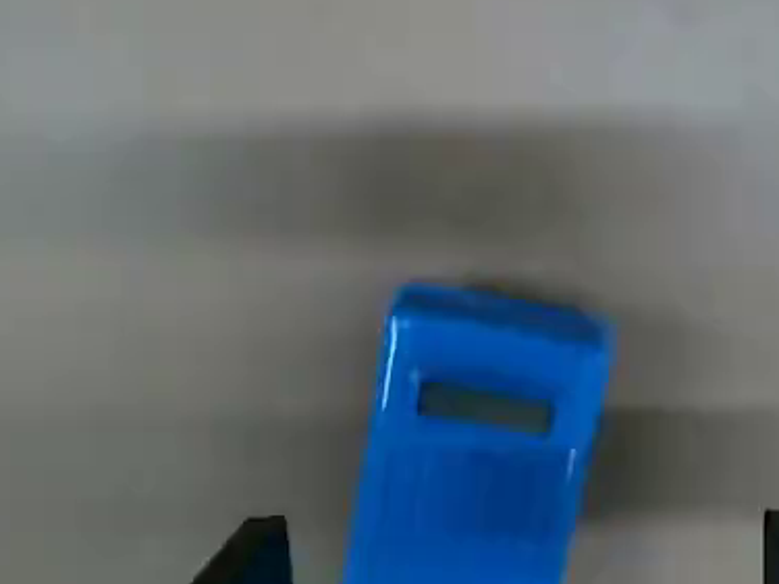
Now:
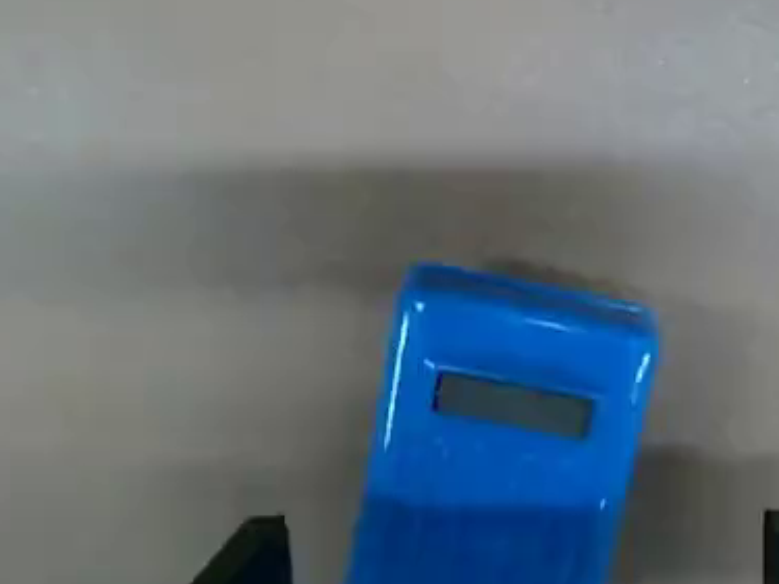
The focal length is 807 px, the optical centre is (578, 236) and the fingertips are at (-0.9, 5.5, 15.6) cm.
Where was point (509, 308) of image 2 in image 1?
[483, 326]
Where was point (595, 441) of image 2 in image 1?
[557, 438]
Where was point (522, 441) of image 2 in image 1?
[494, 438]
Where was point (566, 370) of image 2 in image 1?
[531, 379]
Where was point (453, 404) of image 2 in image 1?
[435, 408]
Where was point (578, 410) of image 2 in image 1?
[542, 411]
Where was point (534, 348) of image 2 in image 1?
[504, 360]
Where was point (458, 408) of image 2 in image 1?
[439, 411]
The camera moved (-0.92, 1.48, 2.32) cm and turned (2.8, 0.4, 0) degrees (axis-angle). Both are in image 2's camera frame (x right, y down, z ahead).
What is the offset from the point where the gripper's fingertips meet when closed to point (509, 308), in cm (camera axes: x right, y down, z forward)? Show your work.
Same point in image 1: (483, 326)
Lens distortion: small
Corrected for the turn = (483, 326) rotated by (-2.8, -0.4, 0) degrees = (477, 366)
Disparity in y = 366 − 308 = 58 px
Pixels from centre = 366 − 236 = 130 px
Depth = (focal length × move down − pixels from centre × move ahead) / disparity = (807 × 1.48 − 130 × 2.32) / 58 = (1194.36 − 301.6) / 58 = 892.76 / 58 = 15.4 cm
Right of the camera = (x − centre x) × depth / focal length = (509 − 578) × 15.4 / 807 = -1.3 cm
Down from the camera = (y − centre y) × depth / focal length = (308 − 236) × 15.4 / 807 = 1.4 cm
Offset = (right, down, depth) − fingertips = (-1.3, 1.4, 15.4) − (-0.9, 5.5, 15.6) = (-0.4, -4.1, -0.2) cm
Would closing now pinch that exact spot? no
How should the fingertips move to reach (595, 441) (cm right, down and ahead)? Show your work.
Same point in image 1: (557, 438)
Lens distortion: small
Corrected for the turn = (557, 438) rotated by (-2.8, -0.4, 0) degrees = (551, 481)
Disparity in x = 551 − 595 = -44 px
Pixels from centre = 551 − 578 = -27 px
Depth = (focal length × move right − pixels from centre × move ahead) / disparity = (807 × (-0.92) − (-27) × 2.32) / (-44) = (-742.44 − (-62.64)) / (-44) = -679.8 / (-44) = 15.4 cm
Right of the camera = (x − centre x) × depth / focal length = (595 − 578) × 15.4 / 807 = 0.3 cm
Down from the camera = (y − centre y) × depth / focal length = (441 − 236) × 15.4 / 807 = 3.9 cm
Offset = (right, down, depth) − fingertips = (0.3, 3.9, 15.4) − (-0.9, 5.5, 15.6) = (1.2, -1.6, -0.2) cm
Would closing now pinch that exact spot? maybe
